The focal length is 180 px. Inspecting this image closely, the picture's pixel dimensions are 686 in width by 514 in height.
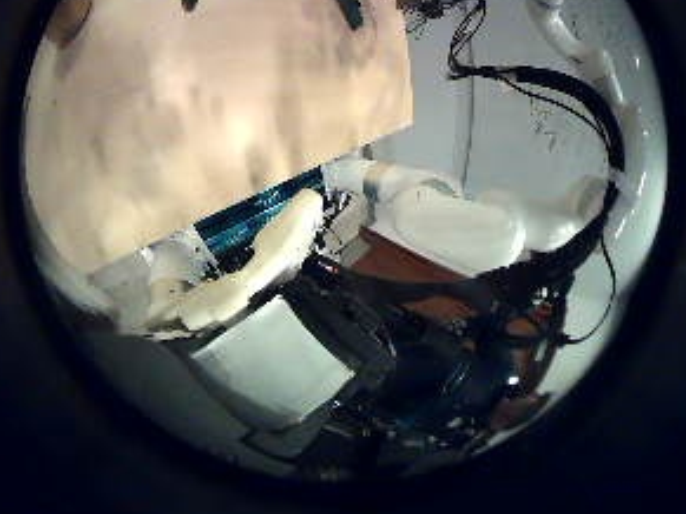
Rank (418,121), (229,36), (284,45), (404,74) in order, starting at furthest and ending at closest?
(418,121), (404,74), (284,45), (229,36)

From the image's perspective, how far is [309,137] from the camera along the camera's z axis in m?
0.29

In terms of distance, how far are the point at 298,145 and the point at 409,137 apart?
103.6 cm

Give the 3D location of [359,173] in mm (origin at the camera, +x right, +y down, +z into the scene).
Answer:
(38, -180, 369)

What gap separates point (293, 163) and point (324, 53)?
0.803 ft

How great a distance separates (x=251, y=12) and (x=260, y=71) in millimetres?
112

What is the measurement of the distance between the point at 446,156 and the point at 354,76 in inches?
36.73

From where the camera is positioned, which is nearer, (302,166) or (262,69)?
(262,69)

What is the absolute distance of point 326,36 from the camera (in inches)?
6.14

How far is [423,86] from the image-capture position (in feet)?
2.08

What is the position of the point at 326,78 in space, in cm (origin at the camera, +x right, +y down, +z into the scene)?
(-3.6, -33.6, 22.6)

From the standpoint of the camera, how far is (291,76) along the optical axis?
188mm

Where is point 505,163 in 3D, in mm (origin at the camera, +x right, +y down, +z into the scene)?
(942, -380, 705)

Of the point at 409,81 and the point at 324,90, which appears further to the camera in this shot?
the point at 409,81

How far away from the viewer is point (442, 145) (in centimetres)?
86.9

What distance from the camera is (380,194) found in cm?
34.6

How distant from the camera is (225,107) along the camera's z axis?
0.17m

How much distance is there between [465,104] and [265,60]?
3.424ft

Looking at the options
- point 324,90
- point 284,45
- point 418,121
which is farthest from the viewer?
point 418,121

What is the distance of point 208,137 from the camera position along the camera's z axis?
18.7 centimetres

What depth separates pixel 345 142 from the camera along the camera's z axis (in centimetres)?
35.9

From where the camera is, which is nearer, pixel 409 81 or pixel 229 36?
pixel 229 36

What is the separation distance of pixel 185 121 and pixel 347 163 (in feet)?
1.15
